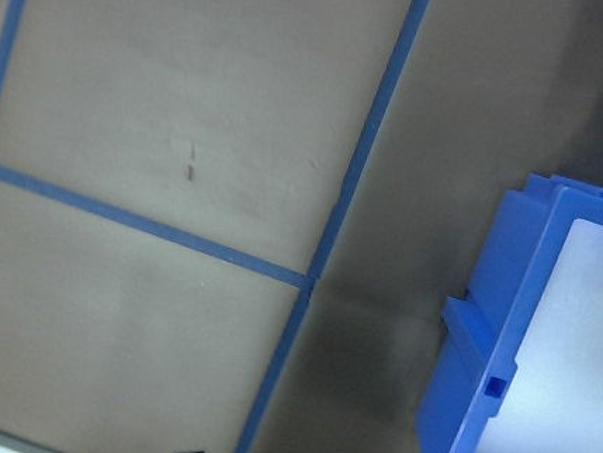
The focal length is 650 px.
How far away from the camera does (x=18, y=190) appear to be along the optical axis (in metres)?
0.45

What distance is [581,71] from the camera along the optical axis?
16.00 inches

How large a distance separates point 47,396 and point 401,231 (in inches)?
10.91

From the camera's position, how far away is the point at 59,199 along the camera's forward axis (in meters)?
0.45

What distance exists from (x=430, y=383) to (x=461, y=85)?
201mm

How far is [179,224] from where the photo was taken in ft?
1.46

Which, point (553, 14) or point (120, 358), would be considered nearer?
point (553, 14)

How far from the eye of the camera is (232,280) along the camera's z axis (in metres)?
0.45

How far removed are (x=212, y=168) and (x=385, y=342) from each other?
6.54 inches

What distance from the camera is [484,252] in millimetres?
423

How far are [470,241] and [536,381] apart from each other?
0.11m

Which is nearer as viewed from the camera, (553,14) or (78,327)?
(553,14)

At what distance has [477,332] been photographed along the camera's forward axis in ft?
1.17

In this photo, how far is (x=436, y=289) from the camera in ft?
1.43

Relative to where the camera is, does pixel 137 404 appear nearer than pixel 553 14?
No

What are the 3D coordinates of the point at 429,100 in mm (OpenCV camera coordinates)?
(82, -81, 417)

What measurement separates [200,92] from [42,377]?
230mm

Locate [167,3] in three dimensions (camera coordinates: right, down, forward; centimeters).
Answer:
(-8.4, -14.0, 42.3)

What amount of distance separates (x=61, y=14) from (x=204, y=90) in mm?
101

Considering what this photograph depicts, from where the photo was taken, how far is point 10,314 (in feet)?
1.52

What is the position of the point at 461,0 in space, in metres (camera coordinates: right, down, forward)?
(0.100, -0.140, 0.407)
